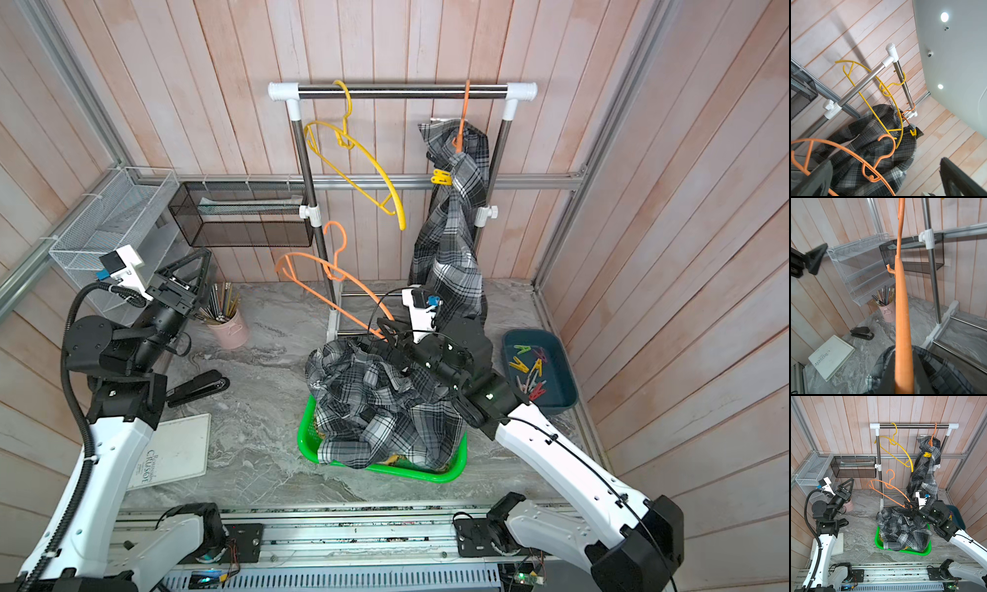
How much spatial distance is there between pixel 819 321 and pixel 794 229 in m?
0.44

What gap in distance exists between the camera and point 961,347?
406 millimetres

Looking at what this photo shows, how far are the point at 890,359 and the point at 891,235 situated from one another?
2.580 ft

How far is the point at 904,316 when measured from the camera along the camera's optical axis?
95 mm

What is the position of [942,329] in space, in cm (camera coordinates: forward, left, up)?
(46.8, -24.4, -14.4)

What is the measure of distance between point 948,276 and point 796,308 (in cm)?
79.8

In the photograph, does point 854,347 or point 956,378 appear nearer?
point 956,378

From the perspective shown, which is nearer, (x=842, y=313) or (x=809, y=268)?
(x=809, y=268)

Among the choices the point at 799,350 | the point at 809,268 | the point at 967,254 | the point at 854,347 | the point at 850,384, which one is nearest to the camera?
the point at 809,268

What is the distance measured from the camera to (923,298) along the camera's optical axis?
810 mm

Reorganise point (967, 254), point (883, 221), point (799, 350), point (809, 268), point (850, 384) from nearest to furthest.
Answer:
point (809, 268), point (967, 254), point (850, 384), point (799, 350), point (883, 221)

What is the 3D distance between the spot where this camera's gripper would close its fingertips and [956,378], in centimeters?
20.0

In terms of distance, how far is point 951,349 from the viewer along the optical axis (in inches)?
16.37

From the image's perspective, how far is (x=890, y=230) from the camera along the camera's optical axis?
73.0 cm

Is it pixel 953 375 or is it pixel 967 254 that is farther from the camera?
pixel 967 254

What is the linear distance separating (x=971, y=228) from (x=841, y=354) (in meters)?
0.77

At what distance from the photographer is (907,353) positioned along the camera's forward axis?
0.241 feet

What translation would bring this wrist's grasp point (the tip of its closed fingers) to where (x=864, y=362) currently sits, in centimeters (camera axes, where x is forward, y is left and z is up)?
(43.0, 12.1, -23.3)

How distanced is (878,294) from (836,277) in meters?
0.26

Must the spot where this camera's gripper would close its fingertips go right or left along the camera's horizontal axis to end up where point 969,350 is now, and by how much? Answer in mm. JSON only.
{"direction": "right", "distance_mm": 300}

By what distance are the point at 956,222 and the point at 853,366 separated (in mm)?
739

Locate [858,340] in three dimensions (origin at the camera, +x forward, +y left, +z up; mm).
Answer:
(656, 168, -233)

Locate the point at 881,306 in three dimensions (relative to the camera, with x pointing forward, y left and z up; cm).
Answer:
(63.3, 4.0, -5.4)

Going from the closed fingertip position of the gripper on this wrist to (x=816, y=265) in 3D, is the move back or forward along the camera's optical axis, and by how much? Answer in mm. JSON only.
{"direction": "forward", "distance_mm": 205}

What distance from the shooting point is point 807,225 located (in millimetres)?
590

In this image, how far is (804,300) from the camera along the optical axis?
642 mm

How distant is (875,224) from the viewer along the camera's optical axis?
0.76 meters
